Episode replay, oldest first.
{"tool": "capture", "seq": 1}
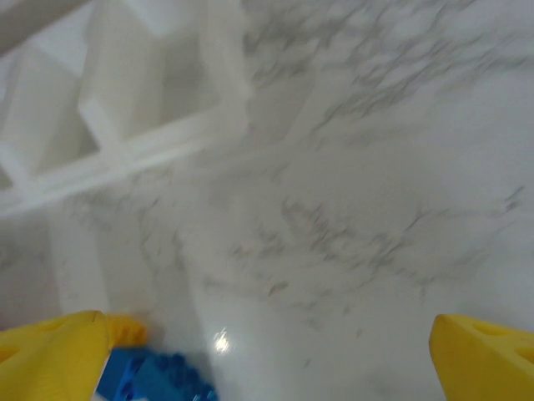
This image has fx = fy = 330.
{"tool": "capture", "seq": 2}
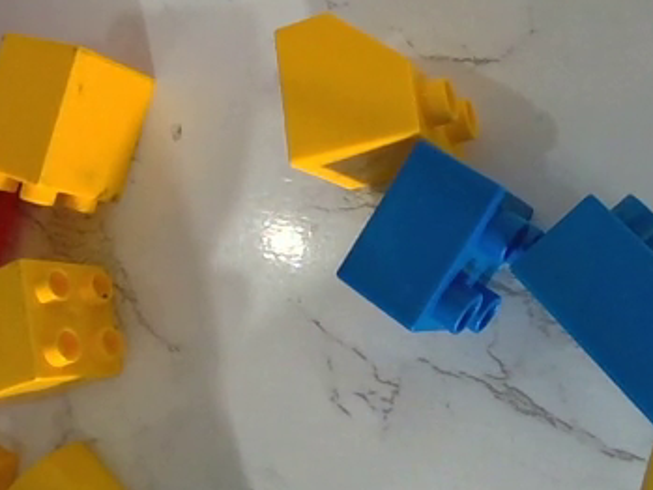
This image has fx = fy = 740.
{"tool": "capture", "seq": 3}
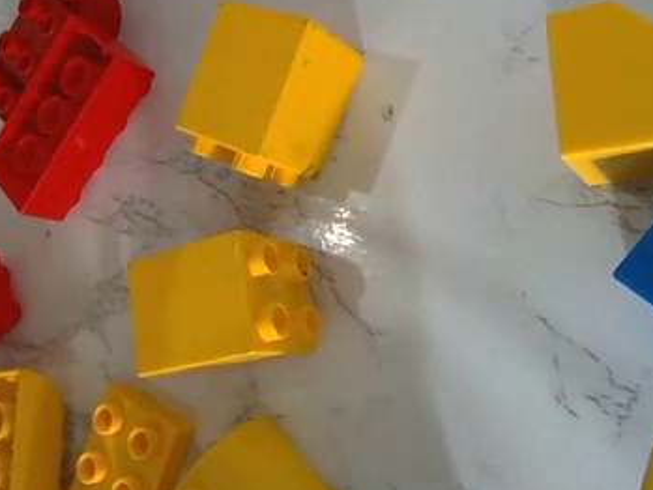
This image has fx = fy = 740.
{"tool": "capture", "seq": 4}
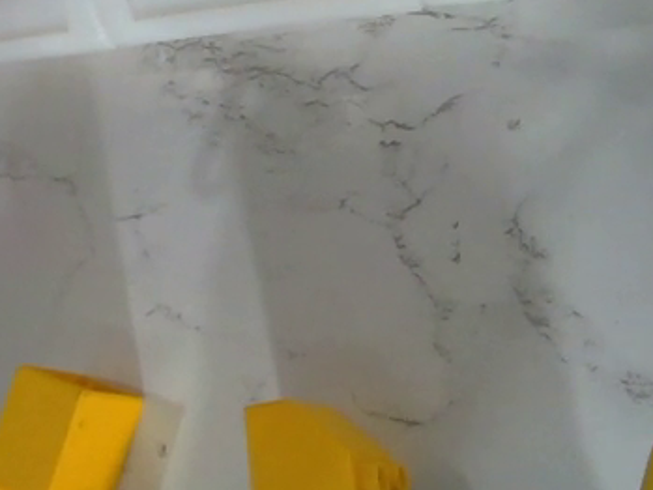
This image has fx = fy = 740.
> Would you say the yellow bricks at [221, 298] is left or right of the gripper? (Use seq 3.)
Left.
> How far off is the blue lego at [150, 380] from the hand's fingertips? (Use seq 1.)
Something like 0.159 m.
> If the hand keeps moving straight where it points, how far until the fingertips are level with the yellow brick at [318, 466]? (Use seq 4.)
0.071 m forward.
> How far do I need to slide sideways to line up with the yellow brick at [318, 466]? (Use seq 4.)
0.009 m to the right, roughly.
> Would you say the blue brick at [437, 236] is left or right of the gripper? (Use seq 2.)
Hmm, right.
